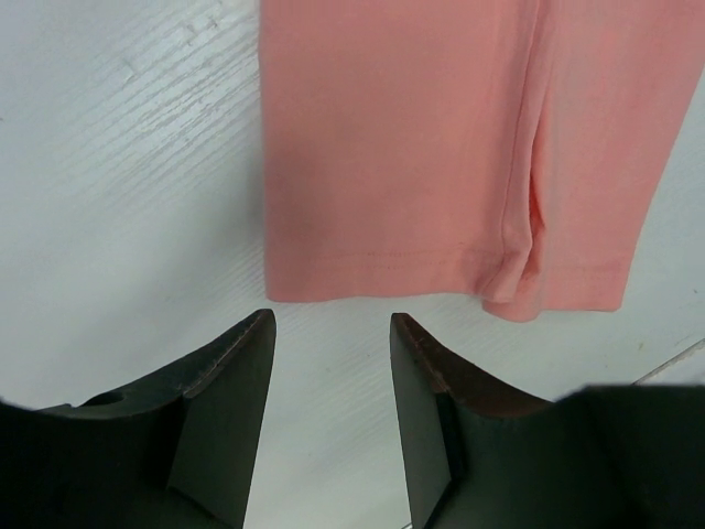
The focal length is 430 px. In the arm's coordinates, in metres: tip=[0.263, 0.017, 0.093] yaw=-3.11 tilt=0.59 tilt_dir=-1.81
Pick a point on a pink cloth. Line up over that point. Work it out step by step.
Pink cloth: at (461, 146)
Going straight down, the gripper lands at: (312, 258)
Error right in the image ~ 0.074 m
Error up in the image ~ 0.056 m
Image right, in the arm's axes = (cos(yaw), sin(yaw)) = (cos(-3.11), sin(-3.11)) = (-1.000, -0.032)
Image up, in the arm's axes = (-sin(yaw), cos(yaw)) = (0.032, -1.000)
Move = error right * image right + error up * image up = 0.074 * (-1.000, -0.032) + 0.056 * (0.032, -1.000) = (-0.072, -0.058) m
Goal = tip + move = (0.263, 0.017) + (-0.072, -0.058) = (0.191, -0.041) m
Distance to move = sqrt((-0.072)**2 + (-0.058)**2) = 0.092 m
Already lined up (within 0.02 m)? 0.092 >= 0.02, so no
